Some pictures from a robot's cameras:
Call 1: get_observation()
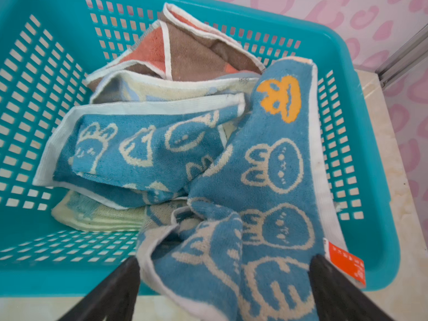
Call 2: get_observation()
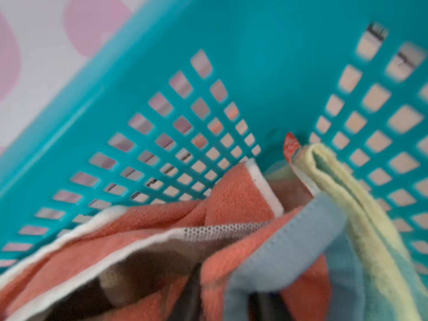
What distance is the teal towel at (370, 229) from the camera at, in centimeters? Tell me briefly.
Depth: 7.5 centimetres.
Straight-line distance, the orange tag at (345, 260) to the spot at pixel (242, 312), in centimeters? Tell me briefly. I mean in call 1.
7.9 centimetres
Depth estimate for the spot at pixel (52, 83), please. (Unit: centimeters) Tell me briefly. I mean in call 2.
Around 11.6 centimetres.
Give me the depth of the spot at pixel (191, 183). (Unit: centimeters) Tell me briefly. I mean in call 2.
Around 10.4 centimetres.
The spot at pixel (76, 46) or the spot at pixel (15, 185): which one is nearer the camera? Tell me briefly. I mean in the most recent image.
the spot at pixel (15, 185)
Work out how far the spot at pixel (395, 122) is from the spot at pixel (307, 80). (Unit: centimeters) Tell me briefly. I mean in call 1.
Just about 36.1 centimetres.
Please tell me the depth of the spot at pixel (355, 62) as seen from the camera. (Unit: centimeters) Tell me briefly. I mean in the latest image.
That's 5.9 centimetres.
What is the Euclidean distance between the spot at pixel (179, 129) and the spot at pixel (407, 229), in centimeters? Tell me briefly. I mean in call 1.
I'd say 35.5 centimetres.
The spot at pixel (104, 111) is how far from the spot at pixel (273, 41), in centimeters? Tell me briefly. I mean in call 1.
They're about 21.1 centimetres apart.
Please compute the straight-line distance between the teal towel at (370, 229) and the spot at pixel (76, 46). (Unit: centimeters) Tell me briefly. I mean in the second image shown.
They're about 16.3 centimetres apart.
